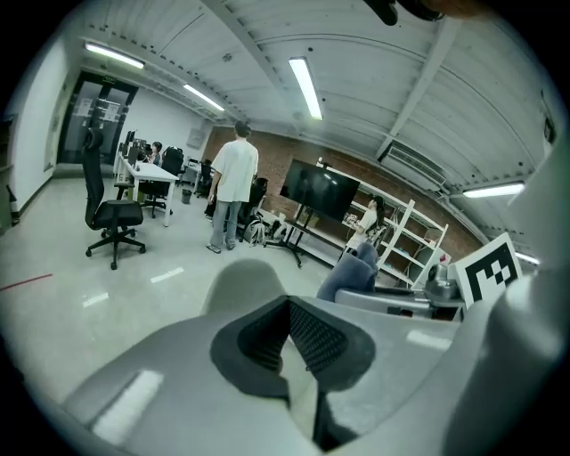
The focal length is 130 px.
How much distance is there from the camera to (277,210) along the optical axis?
3.519 metres

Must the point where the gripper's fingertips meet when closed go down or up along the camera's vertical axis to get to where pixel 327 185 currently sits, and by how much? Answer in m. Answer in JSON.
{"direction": "up", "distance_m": 0.739}

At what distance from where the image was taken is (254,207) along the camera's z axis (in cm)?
224.2

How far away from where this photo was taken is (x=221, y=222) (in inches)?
65.06

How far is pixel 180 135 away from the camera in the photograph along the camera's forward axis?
3176 millimetres

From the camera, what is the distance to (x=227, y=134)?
3.766 metres

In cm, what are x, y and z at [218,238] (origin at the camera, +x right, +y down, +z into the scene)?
(-90.1, 12.1, 168.6)

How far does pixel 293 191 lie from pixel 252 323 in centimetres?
229.8

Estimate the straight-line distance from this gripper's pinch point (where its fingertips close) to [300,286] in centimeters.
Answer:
181.8

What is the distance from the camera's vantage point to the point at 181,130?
121.78 inches

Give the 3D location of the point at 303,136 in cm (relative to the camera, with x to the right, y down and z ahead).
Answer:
(42.8, -230.6, 294.2)

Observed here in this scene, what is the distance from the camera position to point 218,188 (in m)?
1.500

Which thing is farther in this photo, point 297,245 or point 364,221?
point 297,245

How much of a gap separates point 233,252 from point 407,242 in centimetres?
358.9

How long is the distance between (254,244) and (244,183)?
113.4 cm

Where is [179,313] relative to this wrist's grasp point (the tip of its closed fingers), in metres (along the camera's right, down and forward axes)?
(-0.821, 0.588, 0.656)

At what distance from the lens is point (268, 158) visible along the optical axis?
11.157 feet

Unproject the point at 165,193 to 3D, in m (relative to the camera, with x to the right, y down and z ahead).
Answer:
(-1.991, -0.588, 1.737)

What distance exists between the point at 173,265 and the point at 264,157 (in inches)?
132.68

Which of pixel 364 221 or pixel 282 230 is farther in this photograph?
pixel 282 230

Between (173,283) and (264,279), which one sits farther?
(173,283)

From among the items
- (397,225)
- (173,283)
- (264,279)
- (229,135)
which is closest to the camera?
(264,279)

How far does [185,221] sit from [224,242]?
84.1 centimetres

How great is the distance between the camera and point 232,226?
1801 millimetres

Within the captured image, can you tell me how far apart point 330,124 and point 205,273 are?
3455 mm

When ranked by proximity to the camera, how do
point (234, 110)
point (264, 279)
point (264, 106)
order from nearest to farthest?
point (264, 279), point (264, 106), point (234, 110)

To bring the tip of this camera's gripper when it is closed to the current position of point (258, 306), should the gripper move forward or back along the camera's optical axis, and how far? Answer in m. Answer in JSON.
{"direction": "back", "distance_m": 0.022}
